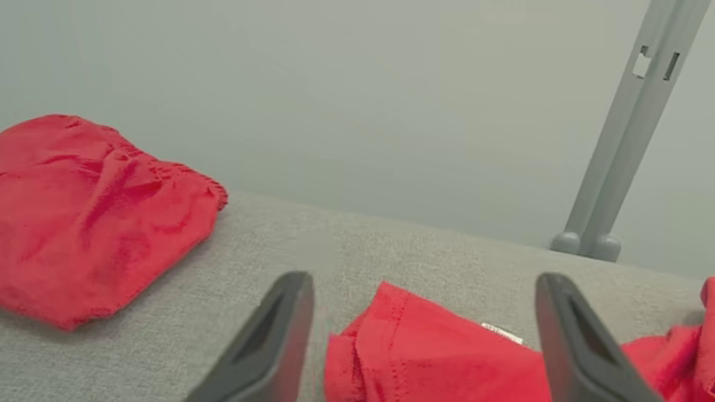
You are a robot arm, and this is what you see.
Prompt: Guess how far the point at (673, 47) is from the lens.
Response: 63.2 cm

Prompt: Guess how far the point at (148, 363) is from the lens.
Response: 25.6 cm

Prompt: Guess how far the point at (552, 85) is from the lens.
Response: 65.1 cm

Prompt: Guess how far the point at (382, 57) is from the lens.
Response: 64.6 cm

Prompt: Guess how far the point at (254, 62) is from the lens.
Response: 65.4 cm

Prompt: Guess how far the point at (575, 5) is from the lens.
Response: 61.6 cm

